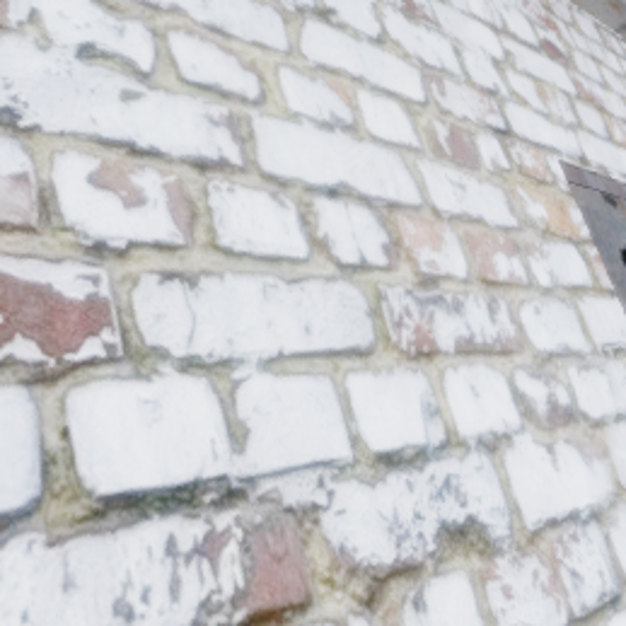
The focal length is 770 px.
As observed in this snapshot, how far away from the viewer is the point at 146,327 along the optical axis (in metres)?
1.64

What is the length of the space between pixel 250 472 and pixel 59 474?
457 mm

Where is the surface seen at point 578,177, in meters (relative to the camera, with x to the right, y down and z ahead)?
(1.36, -0.72, 4.08)

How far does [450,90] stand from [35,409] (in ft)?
7.99

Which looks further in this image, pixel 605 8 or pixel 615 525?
pixel 605 8

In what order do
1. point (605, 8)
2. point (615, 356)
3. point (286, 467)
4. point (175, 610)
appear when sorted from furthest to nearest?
point (605, 8)
point (615, 356)
point (286, 467)
point (175, 610)

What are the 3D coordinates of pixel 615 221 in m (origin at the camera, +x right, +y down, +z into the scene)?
(2.87, -0.94, 7.71)

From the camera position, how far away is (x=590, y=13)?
562cm

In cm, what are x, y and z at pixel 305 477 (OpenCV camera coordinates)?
(-3, 35, 185)

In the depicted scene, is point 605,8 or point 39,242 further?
point 605,8

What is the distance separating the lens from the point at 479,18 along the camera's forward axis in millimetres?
3886

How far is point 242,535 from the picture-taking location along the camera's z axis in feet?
5.46

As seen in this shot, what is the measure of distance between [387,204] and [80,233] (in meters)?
1.22

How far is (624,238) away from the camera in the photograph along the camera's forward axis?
302 inches

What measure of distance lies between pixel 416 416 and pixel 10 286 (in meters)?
1.22

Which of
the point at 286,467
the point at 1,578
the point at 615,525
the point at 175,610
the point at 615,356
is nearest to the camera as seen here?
the point at 1,578

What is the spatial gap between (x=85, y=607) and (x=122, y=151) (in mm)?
937

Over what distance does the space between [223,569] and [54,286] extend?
635 millimetres

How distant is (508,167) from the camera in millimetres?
3389

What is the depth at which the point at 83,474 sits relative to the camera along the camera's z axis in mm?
1431

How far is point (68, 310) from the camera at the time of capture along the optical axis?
151 cm

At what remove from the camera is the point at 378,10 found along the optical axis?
3040 millimetres

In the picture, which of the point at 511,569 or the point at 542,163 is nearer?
the point at 511,569
